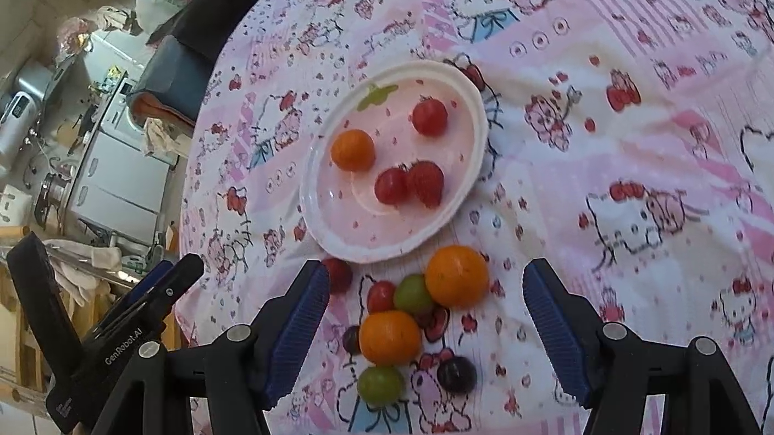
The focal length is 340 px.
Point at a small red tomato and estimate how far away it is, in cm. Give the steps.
Pixel: (429, 115)
Edges: (429, 98), (429, 136)
Size in the image = 136 - 98 = 38 px
Real size ≈ 3.4 cm
Depth = focal length * real size / size in the image = 340 * 3.4 / 38 = 30.4 cm
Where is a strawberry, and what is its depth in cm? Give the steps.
Pixel: (423, 177)
Edges: (425, 161), (425, 206)
Size in the image = 206 - 161 = 45 px
Real size ≈ 3.6 cm
Depth = focal length * real size / size in the image = 340 * 3.6 / 45 = 27.2 cm
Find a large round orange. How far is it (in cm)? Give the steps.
Pixel: (456, 274)
Edges: (425, 276), (488, 276)
Size in the image = 488 - 425 = 63 px
Real size ≈ 4.2 cm
Depth = focal length * real size / size in the image = 340 * 4.2 / 63 = 22.7 cm
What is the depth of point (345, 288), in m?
0.28
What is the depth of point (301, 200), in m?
0.33
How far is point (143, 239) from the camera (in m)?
1.82
